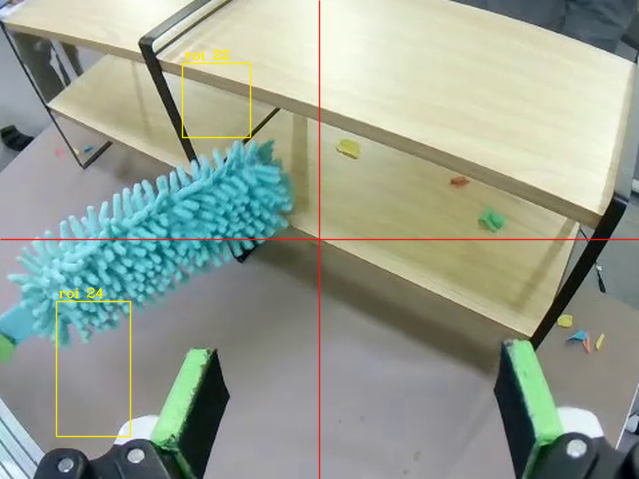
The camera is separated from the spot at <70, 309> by 15 inches.
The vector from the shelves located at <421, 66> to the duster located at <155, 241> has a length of 11 inches.
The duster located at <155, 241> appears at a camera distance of 16 inches.
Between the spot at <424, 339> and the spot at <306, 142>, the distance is 11 inches.
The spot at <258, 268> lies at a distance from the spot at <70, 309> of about 13 inches.
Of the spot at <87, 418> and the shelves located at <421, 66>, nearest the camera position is the shelves located at <421, 66>.
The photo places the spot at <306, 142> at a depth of 23 inches.
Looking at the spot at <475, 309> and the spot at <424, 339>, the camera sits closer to the spot at <475, 309>.
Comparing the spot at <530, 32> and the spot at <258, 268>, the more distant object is the spot at <258, 268>.
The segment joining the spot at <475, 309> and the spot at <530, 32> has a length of 10 inches.
